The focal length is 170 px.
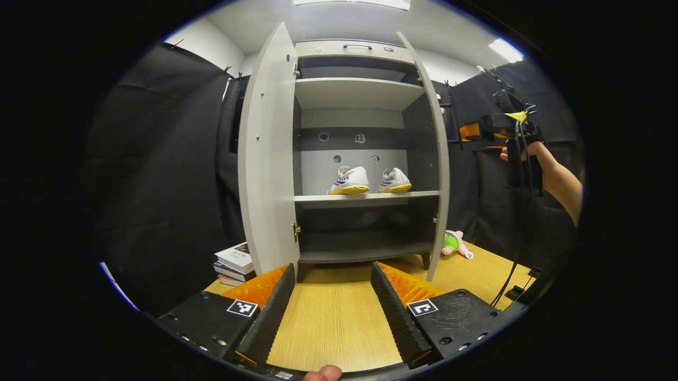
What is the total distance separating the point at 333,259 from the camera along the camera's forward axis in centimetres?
46.8

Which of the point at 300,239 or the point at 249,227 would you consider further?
the point at 300,239

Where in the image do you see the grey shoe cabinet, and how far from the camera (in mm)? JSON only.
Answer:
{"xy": [360, 92], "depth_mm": 561}

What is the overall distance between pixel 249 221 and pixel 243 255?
0.427 meters

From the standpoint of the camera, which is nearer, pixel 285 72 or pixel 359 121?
pixel 285 72

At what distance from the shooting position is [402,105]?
2.110ft

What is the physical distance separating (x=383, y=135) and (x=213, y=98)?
1.028 metres

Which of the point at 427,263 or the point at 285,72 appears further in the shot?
the point at 427,263

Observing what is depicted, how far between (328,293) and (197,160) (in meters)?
0.909

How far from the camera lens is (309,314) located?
1.096ft

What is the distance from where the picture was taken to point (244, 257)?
504 mm

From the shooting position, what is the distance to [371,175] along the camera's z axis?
76.9cm

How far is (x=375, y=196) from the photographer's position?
477mm

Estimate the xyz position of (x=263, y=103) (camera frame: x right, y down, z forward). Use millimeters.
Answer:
(-141, -192, 256)

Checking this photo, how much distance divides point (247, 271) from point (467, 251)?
865 mm

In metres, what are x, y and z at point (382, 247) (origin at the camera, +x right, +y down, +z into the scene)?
(0.150, 0.211, 0.532)

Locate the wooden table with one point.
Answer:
(333, 328)

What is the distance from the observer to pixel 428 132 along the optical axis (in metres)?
0.518

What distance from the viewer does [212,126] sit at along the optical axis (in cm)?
70.7
